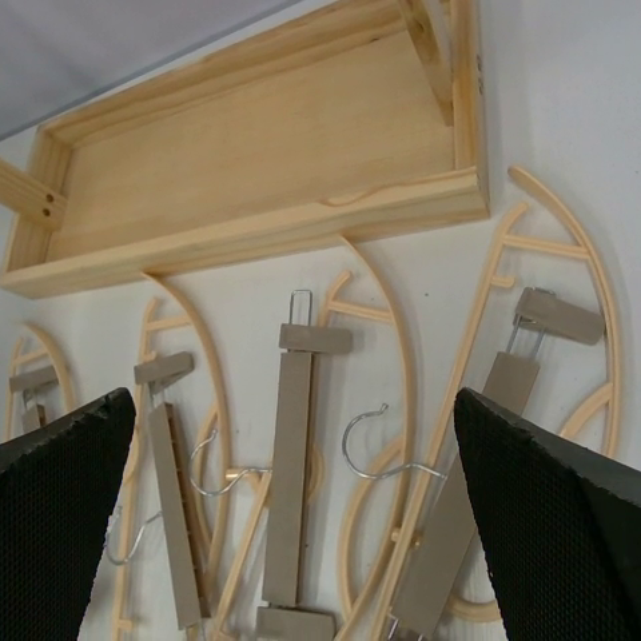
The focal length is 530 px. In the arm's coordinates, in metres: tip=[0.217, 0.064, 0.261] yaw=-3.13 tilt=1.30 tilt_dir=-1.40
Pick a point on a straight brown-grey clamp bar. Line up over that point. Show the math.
Straight brown-grey clamp bar: at (540, 313)
Going straight down, the gripper lands at: (471, 478)
Offset right in the image ≈ 0.061 m
Offset up in the image ≈ 0.105 m
Image right, in the arm's axes = (cos(yaw), sin(yaw)) = (cos(-3.13), sin(-3.13)) = (-1.000, -0.012)
Image up, in the arm's axes = (-sin(yaw), cos(yaw)) = (0.012, -1.000)
Move = offset right × image right + offset up × image up = 0.061 × (-1.000, -0.012) + 0.105 × (0.012, -1.000) = (-0.060, -0.106) m
Goal = tip + move = (0.217, 0.064) + (-0.060, -0.106) = (0.157, -0.042) m
Distance to move = √((-0.060)² + (-0.106)²) = 0.122 m
Lined up already (within 0.02 m)? 0.122 ≥ 0.02, so no
